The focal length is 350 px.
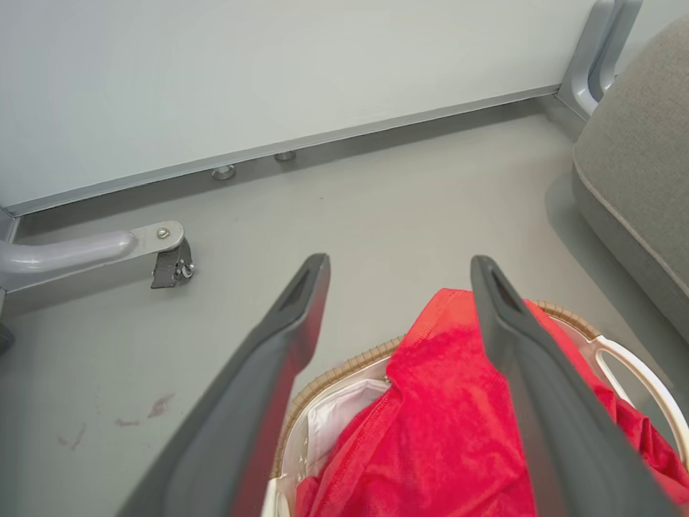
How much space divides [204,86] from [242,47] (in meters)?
0.07

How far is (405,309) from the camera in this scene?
0.47 metres

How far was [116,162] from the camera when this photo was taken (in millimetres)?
506

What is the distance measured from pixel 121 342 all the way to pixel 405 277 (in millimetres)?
379

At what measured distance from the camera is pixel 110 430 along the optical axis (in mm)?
423

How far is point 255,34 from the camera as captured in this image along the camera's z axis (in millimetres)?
424

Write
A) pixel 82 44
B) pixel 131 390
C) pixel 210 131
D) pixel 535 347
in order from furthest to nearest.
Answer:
pixel 210 131 > pixel 131 390 > pixel 82 44 > pixel 535 347

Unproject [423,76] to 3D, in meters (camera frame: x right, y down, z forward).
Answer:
(0.125, -0.288, 0.530)

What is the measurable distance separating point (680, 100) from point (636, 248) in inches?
6.77

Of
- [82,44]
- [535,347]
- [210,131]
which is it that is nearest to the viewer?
[535,347]

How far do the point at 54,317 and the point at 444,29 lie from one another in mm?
671

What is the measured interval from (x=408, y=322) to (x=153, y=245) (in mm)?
339

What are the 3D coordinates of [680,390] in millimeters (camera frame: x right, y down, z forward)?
(416, 167, 377)

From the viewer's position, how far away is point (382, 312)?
470mm

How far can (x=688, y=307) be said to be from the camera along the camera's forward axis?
338 mm

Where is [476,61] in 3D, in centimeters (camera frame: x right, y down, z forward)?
(21.3, -32.1, 53.2)

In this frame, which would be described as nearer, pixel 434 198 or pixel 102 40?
pixel 102 40

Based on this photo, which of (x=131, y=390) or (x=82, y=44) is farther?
(x=131, y=390)

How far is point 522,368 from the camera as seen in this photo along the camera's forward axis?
69mm

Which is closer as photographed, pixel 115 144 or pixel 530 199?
pixel 115 144

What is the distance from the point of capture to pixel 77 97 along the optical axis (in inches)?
16.78

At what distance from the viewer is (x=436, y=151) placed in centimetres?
63.5

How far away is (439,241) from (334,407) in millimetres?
315
